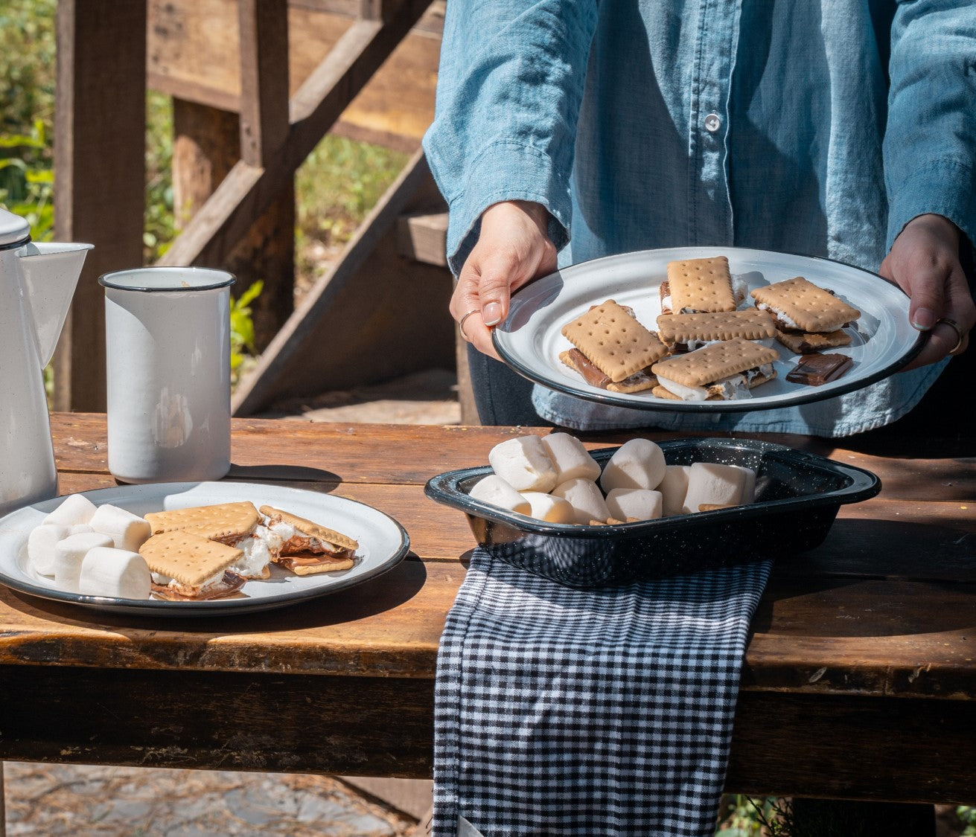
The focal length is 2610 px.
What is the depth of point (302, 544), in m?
1.440
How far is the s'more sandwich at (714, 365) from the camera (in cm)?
150.0
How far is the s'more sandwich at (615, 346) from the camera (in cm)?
152.5
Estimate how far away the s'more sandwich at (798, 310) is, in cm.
153.8
